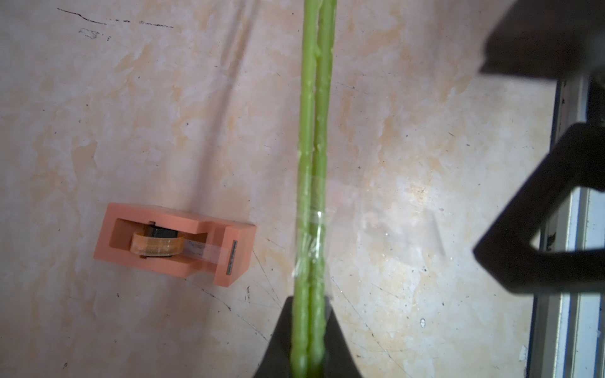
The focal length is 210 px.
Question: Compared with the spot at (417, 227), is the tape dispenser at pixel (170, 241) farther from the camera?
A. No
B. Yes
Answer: A

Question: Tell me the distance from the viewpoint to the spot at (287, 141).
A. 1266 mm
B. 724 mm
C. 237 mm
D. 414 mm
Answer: C

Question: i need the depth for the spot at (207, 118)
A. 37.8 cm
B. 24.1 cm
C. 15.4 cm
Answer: B

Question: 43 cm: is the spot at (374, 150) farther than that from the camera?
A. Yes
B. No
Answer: B

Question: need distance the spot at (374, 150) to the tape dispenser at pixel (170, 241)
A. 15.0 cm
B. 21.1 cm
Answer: B

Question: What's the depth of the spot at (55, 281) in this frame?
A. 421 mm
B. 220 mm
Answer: B

